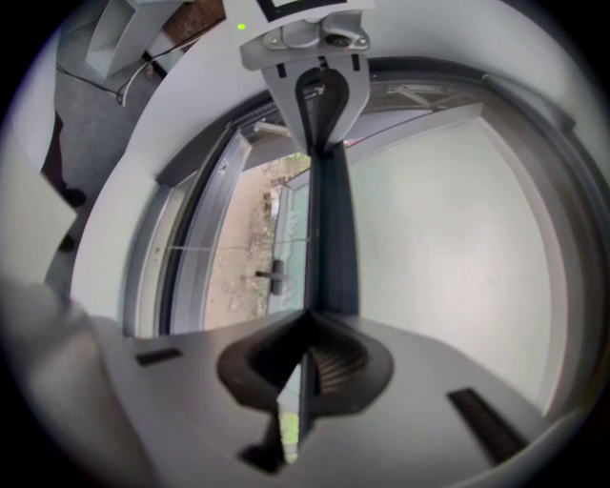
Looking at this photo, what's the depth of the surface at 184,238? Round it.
About 9 in.

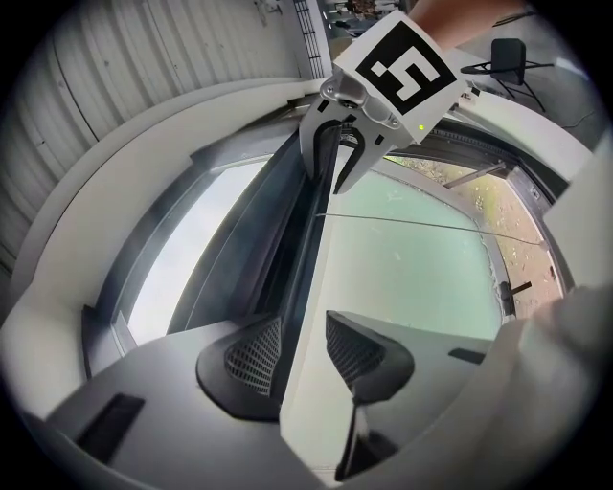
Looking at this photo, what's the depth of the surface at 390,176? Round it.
About 18 in.

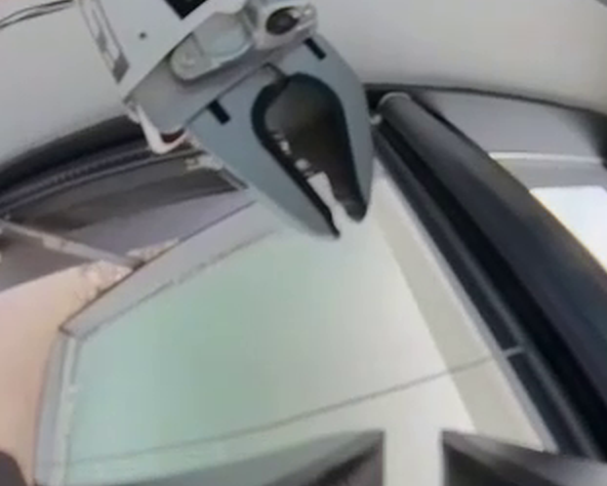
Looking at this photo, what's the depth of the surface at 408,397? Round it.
About 10 in.

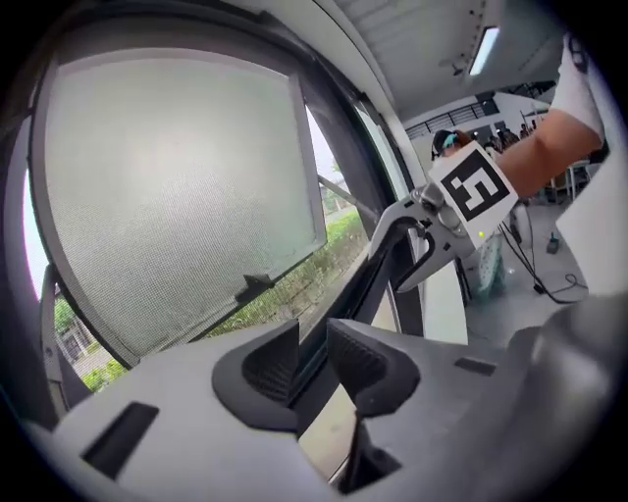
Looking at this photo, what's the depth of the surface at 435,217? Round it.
About 6 in.

